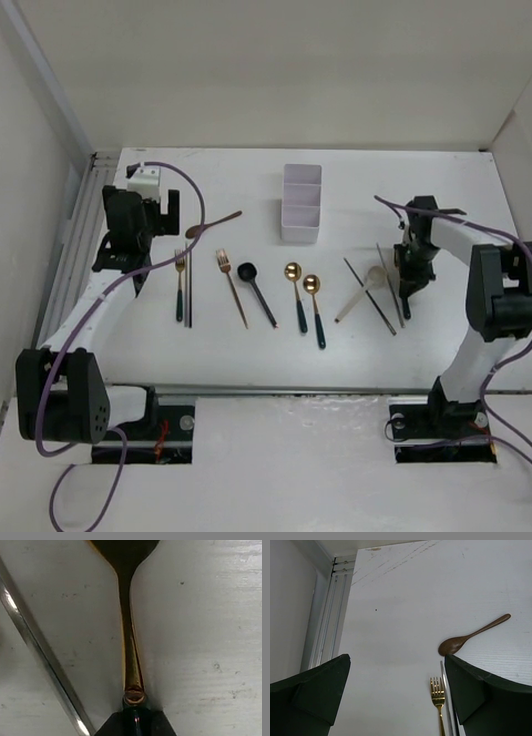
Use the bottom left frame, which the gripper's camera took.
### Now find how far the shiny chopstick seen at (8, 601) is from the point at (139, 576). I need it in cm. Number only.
4.1

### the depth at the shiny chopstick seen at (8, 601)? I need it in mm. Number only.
111

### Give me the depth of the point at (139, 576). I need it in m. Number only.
0.103

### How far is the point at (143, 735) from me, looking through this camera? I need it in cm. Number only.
14.1

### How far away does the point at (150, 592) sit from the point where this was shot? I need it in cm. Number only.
10.6

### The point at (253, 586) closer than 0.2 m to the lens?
Yes

